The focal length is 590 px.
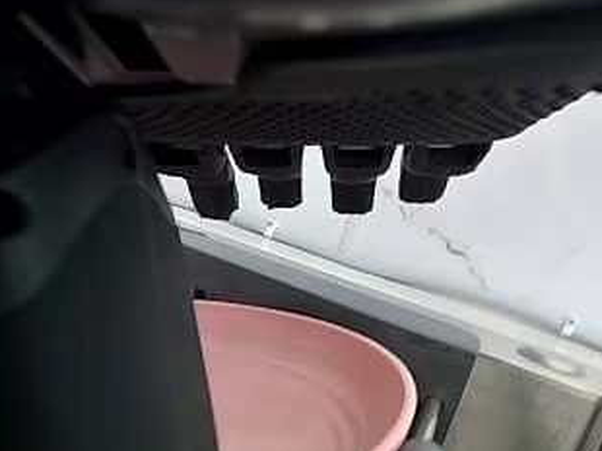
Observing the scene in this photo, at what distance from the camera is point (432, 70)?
62 mm

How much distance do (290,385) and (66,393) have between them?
15.7 cm

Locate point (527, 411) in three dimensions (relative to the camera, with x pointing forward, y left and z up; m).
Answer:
(0.226, -0.091, -0.075)

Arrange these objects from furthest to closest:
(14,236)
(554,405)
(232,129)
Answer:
1. (554,405)
2. (232,129)
3. (14,236)

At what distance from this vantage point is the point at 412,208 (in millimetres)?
382

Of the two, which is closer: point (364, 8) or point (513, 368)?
point (364, 8)

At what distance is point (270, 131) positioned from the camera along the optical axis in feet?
0.256

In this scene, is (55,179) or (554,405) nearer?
(55,179)

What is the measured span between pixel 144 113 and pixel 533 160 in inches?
13.11

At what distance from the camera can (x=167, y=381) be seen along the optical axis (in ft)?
0.204

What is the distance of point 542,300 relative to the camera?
13.88 inches

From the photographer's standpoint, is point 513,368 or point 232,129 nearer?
point 232,129

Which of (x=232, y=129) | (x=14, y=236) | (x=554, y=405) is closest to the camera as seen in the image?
(x=14, y=236)

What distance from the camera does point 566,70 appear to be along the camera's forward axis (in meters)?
0.061

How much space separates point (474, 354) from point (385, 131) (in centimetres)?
18.1

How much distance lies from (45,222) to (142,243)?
1.3 cm

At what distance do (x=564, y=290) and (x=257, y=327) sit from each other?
21.7 cm

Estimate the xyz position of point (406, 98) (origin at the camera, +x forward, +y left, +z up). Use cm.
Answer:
(7.0, -1.2, 1.4)

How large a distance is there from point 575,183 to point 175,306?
339mm

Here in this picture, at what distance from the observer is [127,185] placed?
2.36 inches

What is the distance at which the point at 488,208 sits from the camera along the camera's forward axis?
36.7 cm

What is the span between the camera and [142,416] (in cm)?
5.8

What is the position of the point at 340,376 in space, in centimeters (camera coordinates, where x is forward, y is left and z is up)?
(19.7, -1.3, -5.2)
